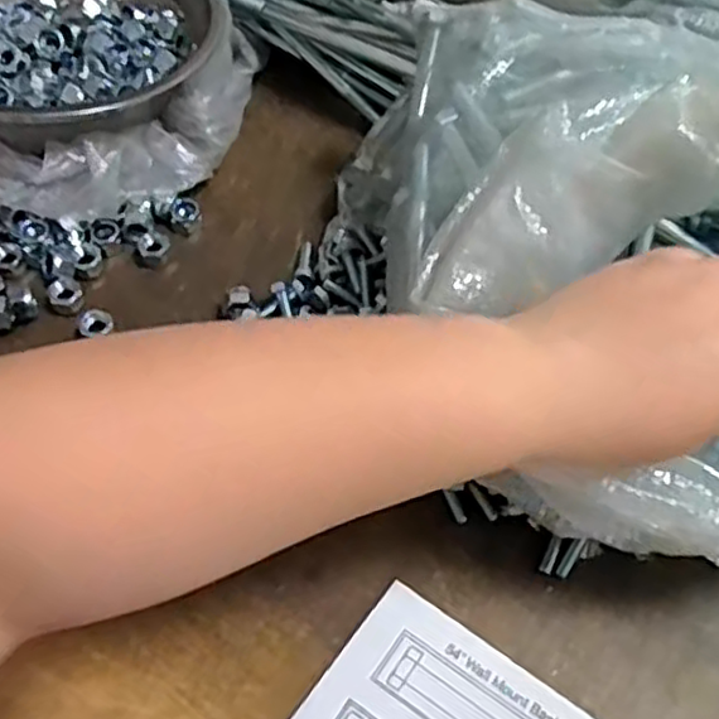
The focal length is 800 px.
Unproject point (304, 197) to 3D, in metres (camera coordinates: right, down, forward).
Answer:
(-0.035, -0.101, 0.516)

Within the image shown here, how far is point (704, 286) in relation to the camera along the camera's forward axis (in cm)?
27.7

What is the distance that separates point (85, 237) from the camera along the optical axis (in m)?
0.46

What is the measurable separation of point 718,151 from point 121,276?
313mm

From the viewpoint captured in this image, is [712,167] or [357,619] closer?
[712,167]

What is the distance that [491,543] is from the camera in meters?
0.39

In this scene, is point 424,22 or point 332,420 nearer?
point 332,420

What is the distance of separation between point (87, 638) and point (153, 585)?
0.15 meters

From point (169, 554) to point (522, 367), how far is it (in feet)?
0.40

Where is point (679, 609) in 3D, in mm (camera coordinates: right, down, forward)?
(149, 117, 373)

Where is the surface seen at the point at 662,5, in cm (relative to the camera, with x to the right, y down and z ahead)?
(15.5, -18.0, 44.4)

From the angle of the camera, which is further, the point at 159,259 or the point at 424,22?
the point at 159,259

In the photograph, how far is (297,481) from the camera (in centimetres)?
24.3

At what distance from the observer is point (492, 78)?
1.256 feet

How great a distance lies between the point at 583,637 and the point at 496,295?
166 mm

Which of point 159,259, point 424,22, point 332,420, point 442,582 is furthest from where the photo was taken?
point 159,259

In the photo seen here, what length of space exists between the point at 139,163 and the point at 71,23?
0.10 metres

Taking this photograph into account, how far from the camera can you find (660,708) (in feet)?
1.15

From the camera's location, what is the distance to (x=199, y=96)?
1.612ft

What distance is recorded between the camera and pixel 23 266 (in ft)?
1.50

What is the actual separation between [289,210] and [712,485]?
1.005 ft

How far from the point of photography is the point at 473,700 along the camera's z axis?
1.129 ft

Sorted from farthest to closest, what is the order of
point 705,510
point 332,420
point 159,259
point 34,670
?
point 159,259 → point 34,670 → point 705,510 → point 332,420
